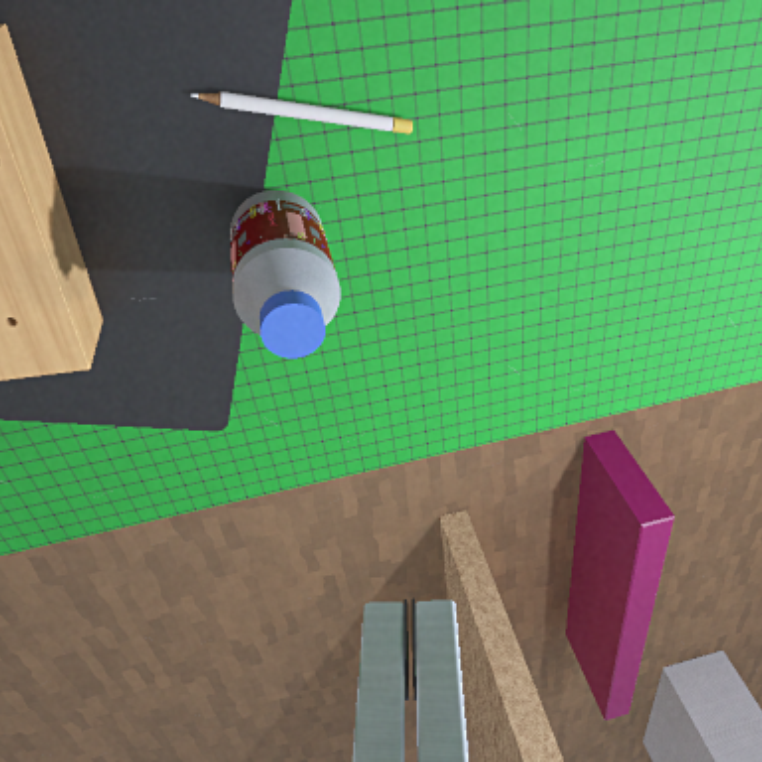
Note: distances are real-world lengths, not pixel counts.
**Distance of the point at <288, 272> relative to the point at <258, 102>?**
Around 3.9 inches

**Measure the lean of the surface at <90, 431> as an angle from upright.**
Around 85 deg

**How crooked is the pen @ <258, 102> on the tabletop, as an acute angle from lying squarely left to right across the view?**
Around 9 deg

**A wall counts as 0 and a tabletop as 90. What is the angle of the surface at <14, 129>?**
Around 1 deg

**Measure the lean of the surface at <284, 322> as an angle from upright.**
Around 90 deg

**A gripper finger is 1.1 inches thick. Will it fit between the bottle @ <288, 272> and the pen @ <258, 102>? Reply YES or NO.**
YES

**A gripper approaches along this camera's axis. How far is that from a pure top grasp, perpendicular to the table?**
Around 38 deg

